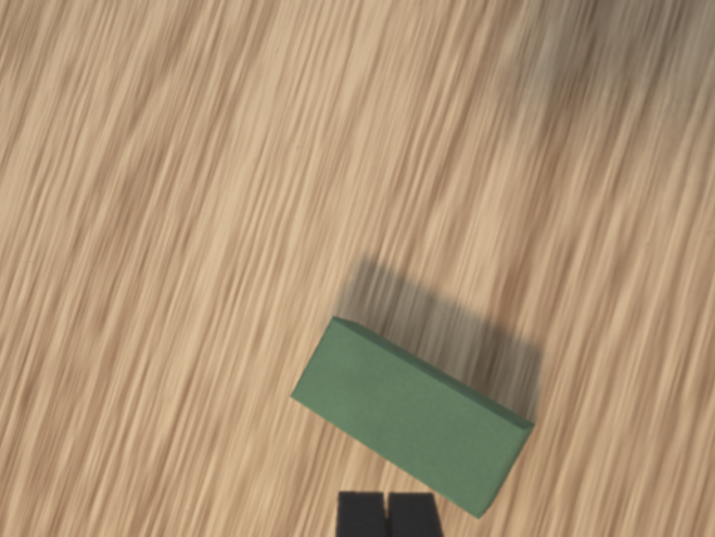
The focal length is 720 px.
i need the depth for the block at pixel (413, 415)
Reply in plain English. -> The block at pixel (413, 415) lies at roughly 0.238 meters from the camera.
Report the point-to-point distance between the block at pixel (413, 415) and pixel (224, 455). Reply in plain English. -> The distance from the block at pixel (413, 415) to pixel (224, 455) is 0.093 meters.
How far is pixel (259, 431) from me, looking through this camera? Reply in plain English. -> Pixel (259, 431) sits 0.287 meters from the camera.
